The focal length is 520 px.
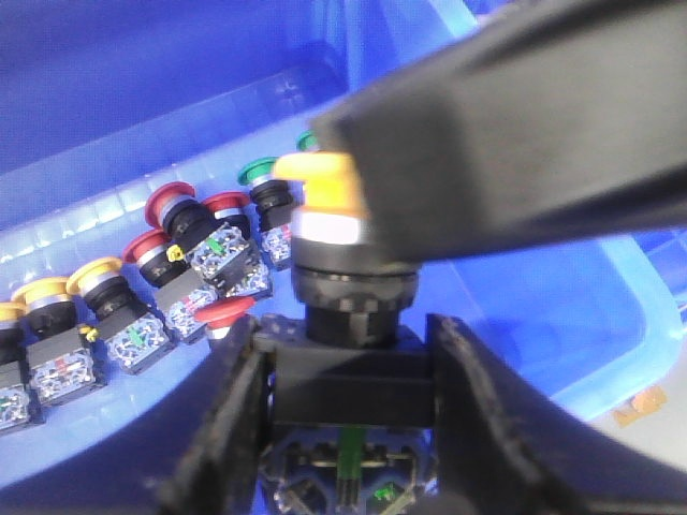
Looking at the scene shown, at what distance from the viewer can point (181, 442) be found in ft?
0.207

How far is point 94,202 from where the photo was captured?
399 mm

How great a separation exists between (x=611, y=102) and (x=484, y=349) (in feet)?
0.155

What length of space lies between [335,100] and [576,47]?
391mm

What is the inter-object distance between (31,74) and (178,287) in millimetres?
161

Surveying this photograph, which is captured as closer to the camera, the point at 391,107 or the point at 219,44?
the point at 391,107

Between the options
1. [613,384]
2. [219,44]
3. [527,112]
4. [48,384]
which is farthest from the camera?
[219,44]

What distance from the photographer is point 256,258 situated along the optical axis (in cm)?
35.2

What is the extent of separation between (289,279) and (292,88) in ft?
0.546

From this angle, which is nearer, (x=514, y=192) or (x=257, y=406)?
(x=514, y=192)

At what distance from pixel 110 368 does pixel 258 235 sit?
135mm

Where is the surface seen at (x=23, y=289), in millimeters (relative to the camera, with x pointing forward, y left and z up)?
(341, 207, -36)

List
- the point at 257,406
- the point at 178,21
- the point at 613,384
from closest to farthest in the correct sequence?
the point at 257,406 → the point at 613,384 → the point at 178,21

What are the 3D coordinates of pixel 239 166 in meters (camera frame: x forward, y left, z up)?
(0.416, 0.083, 0.053)

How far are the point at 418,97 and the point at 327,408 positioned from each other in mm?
58

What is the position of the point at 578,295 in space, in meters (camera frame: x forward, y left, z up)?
(0.270, -0.119, -0.031)

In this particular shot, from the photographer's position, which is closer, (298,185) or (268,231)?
(268,231)

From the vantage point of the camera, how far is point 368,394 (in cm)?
9.6

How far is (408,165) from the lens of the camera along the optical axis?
72 millimetres

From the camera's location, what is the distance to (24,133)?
1.223ft

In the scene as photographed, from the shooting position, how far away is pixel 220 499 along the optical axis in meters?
0.071

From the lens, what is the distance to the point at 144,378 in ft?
1.181

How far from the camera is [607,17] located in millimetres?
66
